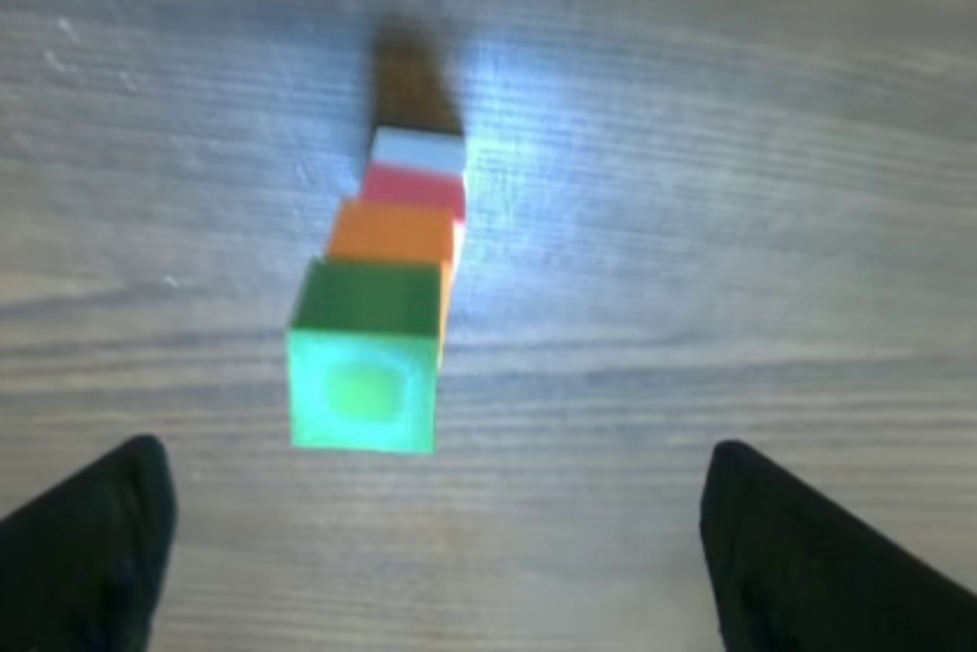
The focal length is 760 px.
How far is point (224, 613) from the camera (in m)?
0.313
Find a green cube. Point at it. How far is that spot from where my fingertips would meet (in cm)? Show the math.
Where the fingertips would meet: at (439, 477), depth: about 9.9 cm
Green cube: at (365, 321), depth: about 13.7 cm
Forward = object depth - fingertip depth = 13.7 - 9.9 = 3.8 cm
Right of the fingertips: about -1.3 cm
Down from the fingertips: about -1.7 cm
Straight-line distance = sqrt(forward^2 + right^2 + down^2) = sqrt(3.8^2 + (-1.3)^2 + (-1.7)^2) = 4.4 cm
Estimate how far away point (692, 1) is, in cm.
20.2
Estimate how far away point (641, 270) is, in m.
0.239
